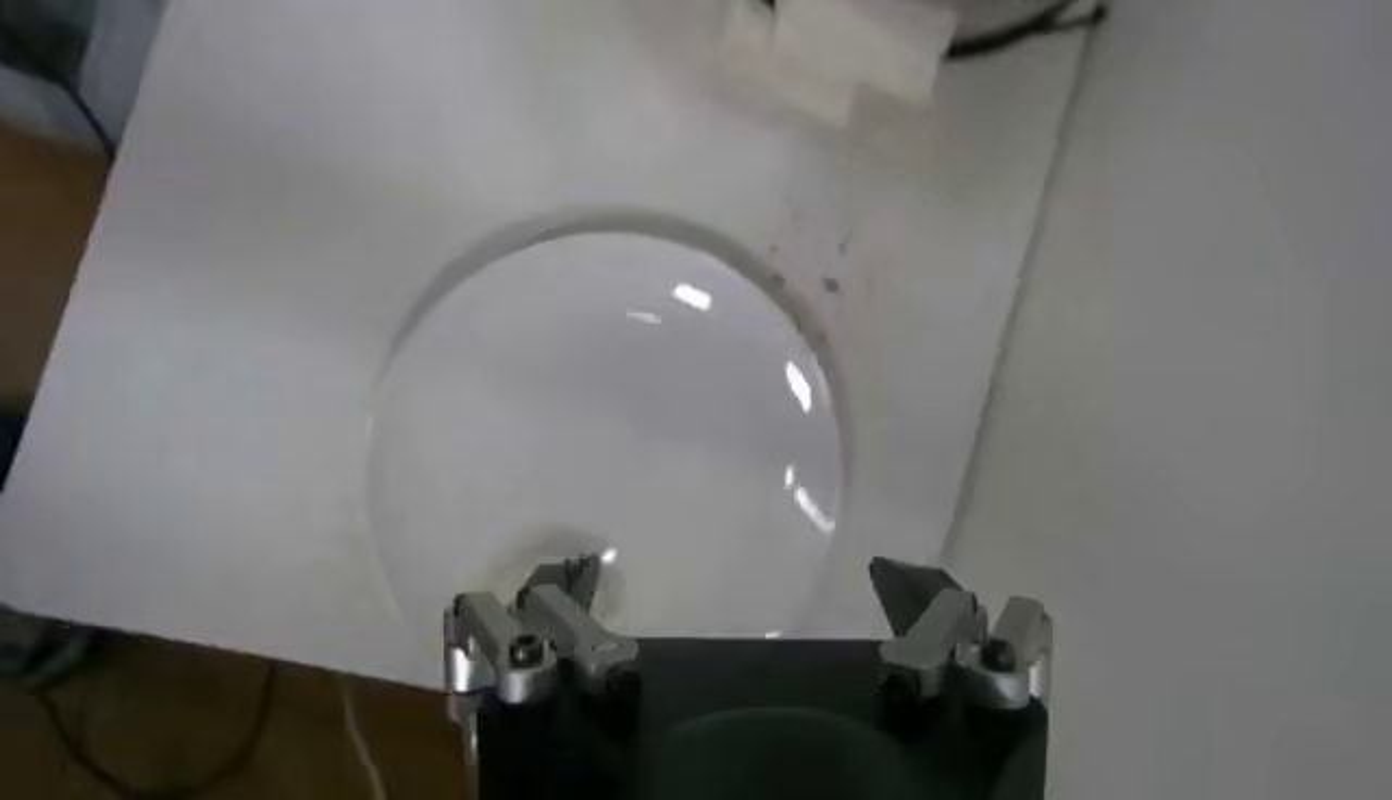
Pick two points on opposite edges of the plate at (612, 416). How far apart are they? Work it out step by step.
Physical size ≈ 31.5 cm
Edge pixels: (377, 427), (838, 437)
Apparent size = √((838 − 377)² + (437 − 427)²) = 461 px
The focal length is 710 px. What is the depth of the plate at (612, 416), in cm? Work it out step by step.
Depth = focal length × physical size ÷ apparent size = 710 × 31.5 ÷ 461 = 48.5 cm
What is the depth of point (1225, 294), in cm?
39.3
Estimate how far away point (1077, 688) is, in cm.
40.4
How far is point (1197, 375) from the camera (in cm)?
39.5
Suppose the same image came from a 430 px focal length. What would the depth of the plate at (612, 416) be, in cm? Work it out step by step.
Depth = focal length × physical size ÷ apparent size = 430 × 31.5 ÷ 461 = 29.4 cm
